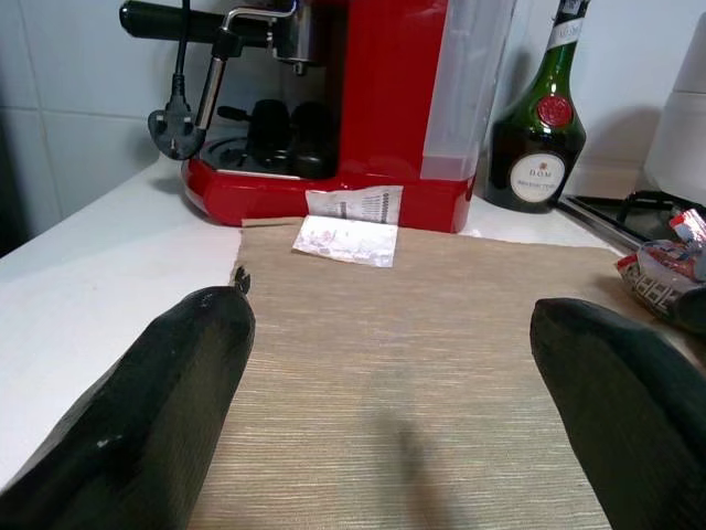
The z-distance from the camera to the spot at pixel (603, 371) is 2.9in.
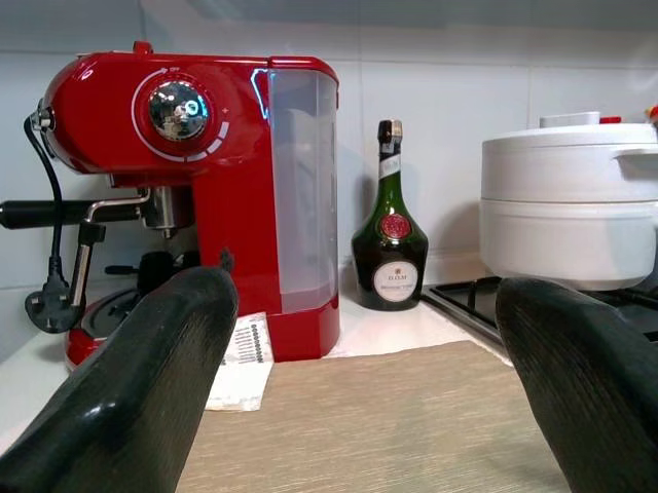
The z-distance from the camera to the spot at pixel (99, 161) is 13.0in.
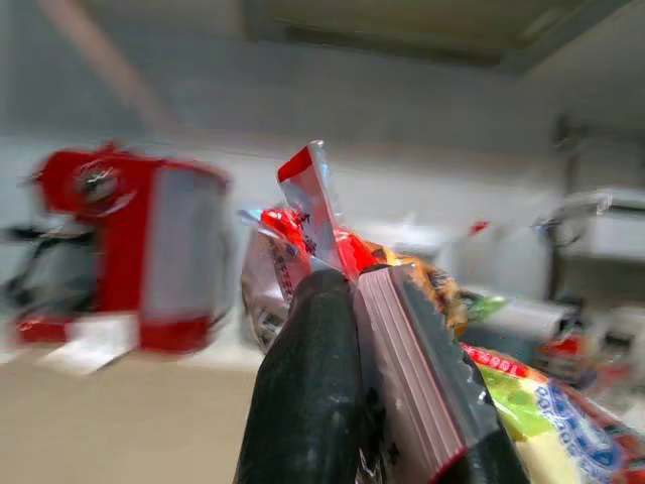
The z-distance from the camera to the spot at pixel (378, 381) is 2.6in.
